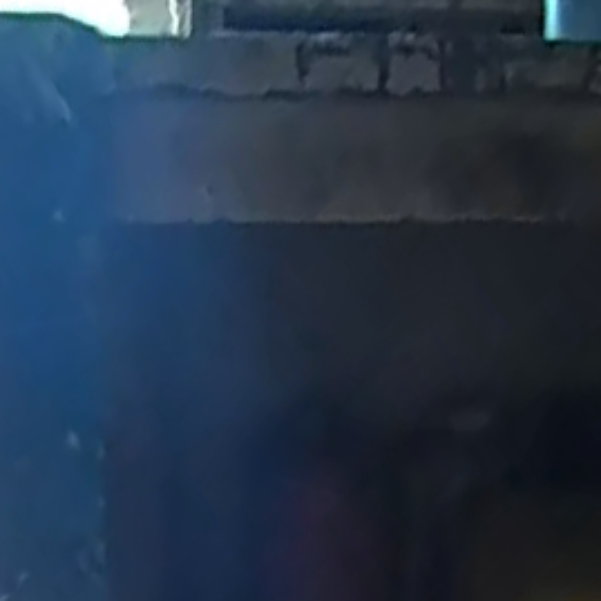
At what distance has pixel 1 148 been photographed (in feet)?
1.53

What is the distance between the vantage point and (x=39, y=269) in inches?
18.61

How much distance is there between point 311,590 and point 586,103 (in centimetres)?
51.5

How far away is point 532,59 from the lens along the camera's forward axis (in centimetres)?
47.9

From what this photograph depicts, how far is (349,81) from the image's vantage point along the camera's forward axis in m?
0.48

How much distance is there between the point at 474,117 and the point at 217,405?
1.476ft

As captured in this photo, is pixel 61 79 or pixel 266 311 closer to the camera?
pixel 61 79

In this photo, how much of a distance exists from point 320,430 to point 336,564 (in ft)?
0.32

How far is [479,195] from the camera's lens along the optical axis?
0.50 m

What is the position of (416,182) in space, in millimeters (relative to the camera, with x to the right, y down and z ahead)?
(43, -44, 495)

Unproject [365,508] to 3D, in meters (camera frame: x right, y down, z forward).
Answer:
(0.043, 0.140, 0.886)

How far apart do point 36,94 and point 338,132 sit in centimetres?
10.5

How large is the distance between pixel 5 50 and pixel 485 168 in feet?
0.57

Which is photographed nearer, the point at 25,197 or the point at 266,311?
the point at 25,197

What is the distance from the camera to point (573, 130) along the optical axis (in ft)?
1.63

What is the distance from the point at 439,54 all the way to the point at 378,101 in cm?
2.7

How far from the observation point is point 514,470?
749 millimetres

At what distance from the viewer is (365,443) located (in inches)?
34.40

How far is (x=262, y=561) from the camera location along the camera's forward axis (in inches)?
35.96

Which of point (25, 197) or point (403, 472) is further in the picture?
point (403, 472)

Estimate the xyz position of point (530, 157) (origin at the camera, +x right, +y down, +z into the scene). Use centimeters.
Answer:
(8.8, -5.5, 50.5)
